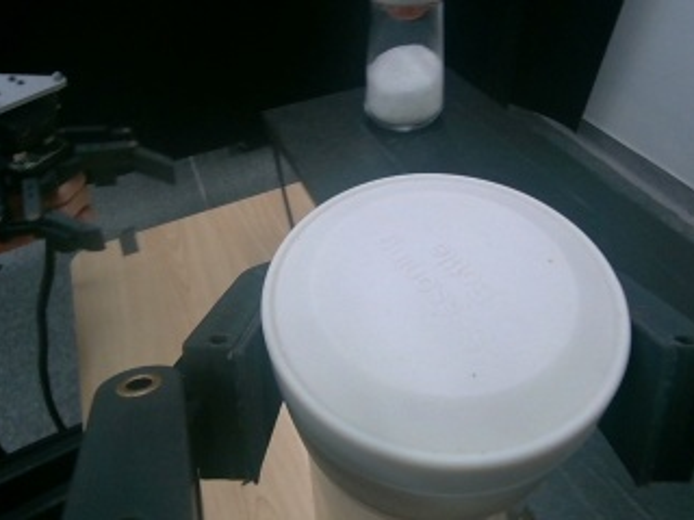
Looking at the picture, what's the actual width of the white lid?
Approx. 2.5 in.
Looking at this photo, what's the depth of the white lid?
Approx. 3.2 in.
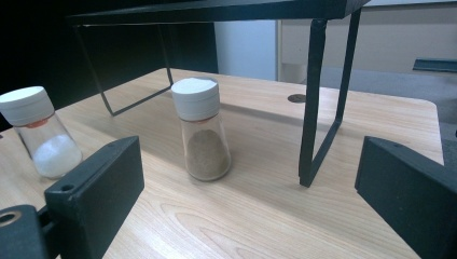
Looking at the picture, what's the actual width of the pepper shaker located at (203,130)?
Approx. 2.4 in.
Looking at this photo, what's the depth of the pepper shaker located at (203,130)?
Approx. 13.5 in.
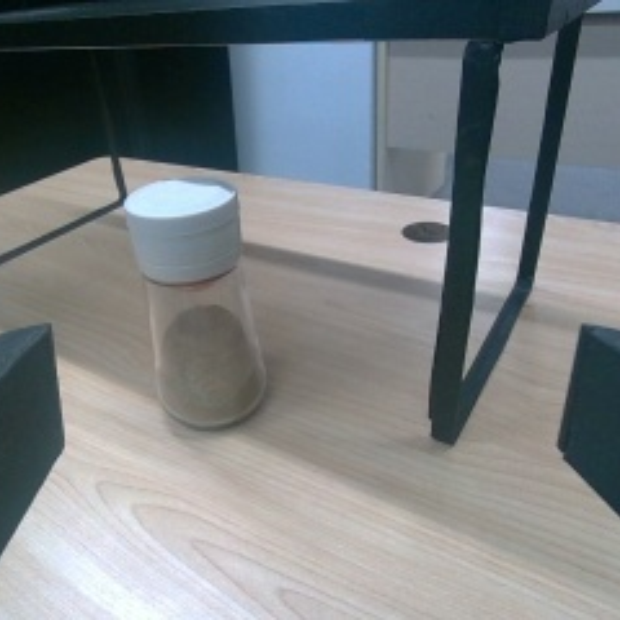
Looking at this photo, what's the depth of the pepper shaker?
Approx. 13.7 in.
